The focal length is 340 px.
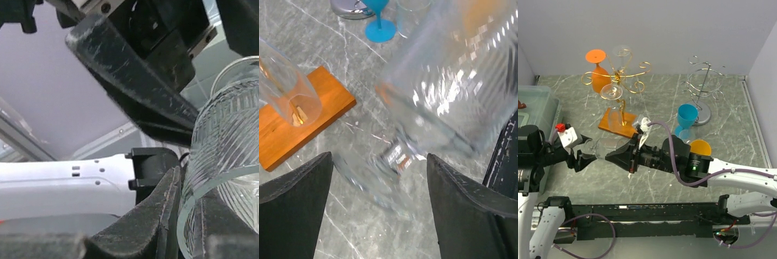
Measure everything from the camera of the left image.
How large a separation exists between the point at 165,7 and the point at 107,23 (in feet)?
0.153

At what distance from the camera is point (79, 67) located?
66.1cm

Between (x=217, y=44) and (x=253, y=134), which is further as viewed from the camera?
(x=217, y=44)

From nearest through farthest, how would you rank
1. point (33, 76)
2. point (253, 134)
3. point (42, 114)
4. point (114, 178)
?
point (253, 134), point (114, 178), point (33, 76), point (42, 114)

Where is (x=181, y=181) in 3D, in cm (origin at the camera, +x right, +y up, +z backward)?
(2.0, -2.0, -13.0)

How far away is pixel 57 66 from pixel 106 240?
2.003 ft

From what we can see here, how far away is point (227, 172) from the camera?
11.3cm

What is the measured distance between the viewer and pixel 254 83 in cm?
15.4

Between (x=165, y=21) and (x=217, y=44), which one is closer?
(x=165, y=21)

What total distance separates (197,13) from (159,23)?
0.033 meters

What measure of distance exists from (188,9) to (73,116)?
0.546 metres

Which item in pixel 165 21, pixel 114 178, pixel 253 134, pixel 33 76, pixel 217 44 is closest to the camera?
pixel 253 134

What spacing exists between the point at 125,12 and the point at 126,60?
0.106ft

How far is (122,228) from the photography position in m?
0.086

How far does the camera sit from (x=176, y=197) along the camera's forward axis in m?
0.108

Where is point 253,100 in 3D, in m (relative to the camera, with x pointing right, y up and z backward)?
(0.055, 0.013, -0.143)

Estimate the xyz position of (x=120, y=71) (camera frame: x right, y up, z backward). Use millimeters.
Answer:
(-3, 29, -175)

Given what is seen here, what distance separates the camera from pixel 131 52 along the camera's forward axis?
175mm

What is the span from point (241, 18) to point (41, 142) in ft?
2.031

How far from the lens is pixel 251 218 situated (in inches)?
5.56

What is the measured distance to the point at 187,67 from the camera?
235 mm

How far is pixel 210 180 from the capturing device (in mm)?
113

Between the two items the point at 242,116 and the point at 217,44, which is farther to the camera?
the point at 217,44
